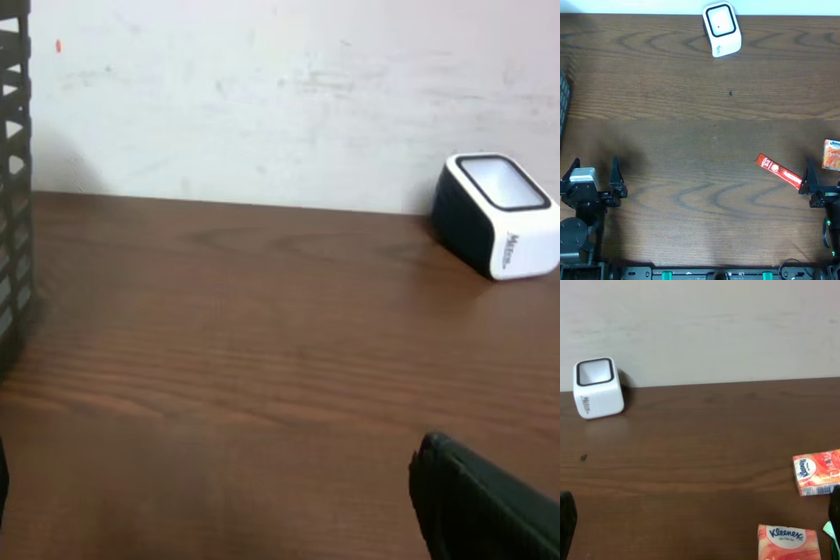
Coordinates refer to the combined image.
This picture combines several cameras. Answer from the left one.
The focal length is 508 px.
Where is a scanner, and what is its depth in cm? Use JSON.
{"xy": [501, 216], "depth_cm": 45.9}
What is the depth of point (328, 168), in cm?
58.9
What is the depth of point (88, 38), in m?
0.530
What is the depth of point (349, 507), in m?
0.272
